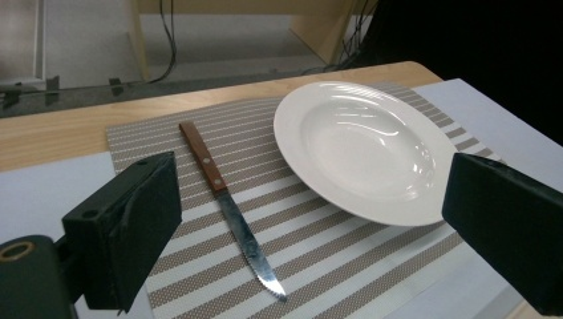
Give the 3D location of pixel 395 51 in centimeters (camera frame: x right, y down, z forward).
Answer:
(48.7, -46.7, 123.4)

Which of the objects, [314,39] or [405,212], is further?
[314,39]

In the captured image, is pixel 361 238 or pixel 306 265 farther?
pixel 361 238

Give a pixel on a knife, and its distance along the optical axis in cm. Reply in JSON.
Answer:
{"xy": [229, 205], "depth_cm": 25.8}

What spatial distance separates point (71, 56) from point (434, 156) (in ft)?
6.01

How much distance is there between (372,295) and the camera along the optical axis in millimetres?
232

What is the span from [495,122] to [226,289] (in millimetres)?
485

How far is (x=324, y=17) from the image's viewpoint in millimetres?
1948

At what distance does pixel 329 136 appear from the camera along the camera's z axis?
13.70 inches

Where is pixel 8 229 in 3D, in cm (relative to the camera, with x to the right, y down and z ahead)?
(-20.4, 5.2, 21.4)

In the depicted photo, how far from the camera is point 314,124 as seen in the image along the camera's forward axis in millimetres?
341

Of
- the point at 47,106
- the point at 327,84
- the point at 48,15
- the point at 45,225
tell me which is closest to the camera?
the point at 45,225

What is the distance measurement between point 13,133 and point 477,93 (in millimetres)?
679

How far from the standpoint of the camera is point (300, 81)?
47.3cm

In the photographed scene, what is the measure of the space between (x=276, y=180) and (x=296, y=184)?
0.02 meters

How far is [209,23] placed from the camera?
2.06 m

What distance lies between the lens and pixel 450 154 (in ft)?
1.07

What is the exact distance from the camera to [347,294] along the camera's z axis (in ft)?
0.75
